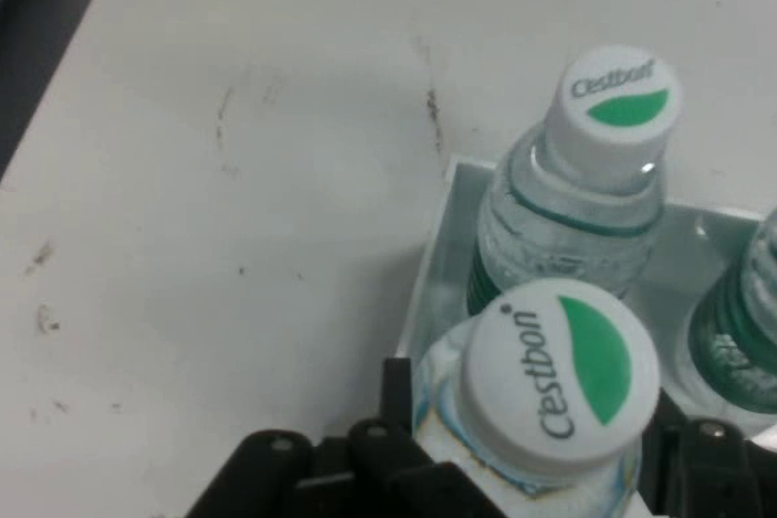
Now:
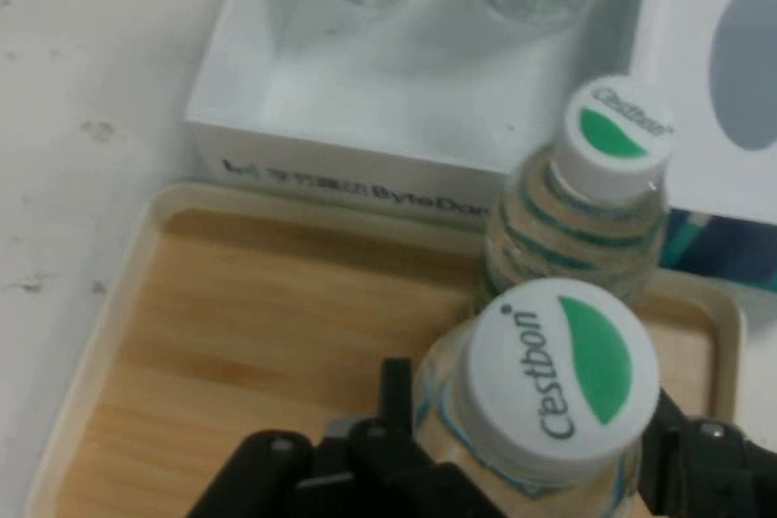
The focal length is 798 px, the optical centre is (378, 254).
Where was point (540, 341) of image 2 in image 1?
moved
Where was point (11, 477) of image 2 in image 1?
out of view
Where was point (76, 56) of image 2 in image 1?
[146, 413]
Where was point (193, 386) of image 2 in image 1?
out of view
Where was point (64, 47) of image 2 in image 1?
[132, 398]
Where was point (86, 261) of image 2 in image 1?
out of view
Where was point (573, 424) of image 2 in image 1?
moved
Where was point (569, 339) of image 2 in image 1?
moved
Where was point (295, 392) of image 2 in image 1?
out of view
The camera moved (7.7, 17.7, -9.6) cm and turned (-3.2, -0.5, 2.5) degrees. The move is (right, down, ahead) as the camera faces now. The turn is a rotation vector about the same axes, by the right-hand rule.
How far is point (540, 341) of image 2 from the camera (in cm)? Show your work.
Match in image 1: it moved, so can't triangulate
Estimated depth ≈ 14.0 cm
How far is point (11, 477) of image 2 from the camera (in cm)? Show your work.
Match in image 1: out of view, so can't triangulate
Estimated depth ≈ 39.0 cm
